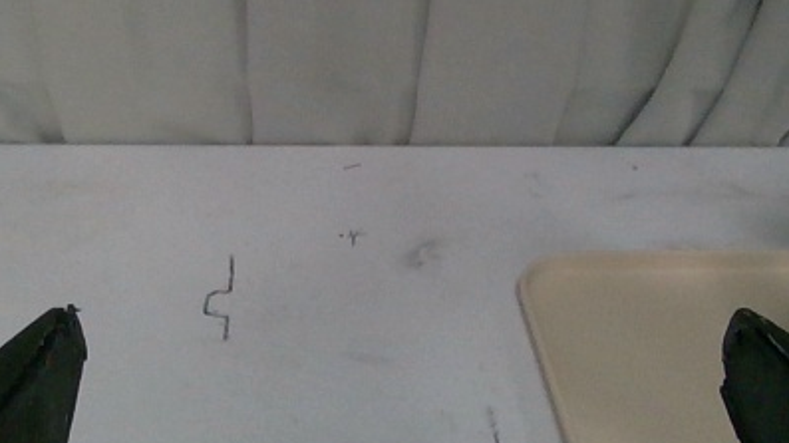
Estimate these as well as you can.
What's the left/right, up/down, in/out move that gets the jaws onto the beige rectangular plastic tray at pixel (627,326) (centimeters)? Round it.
Right 17 centimeters; down 25 centimeters; forward 25 centimeters
